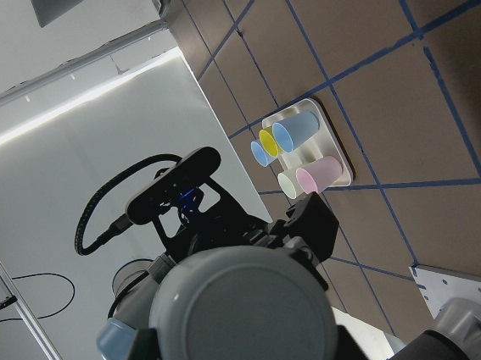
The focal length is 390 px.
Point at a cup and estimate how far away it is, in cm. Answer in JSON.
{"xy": [291, 131], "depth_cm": 86.1}
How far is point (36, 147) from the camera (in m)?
2.151
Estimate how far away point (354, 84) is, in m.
0.723
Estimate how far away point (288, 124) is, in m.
0.867
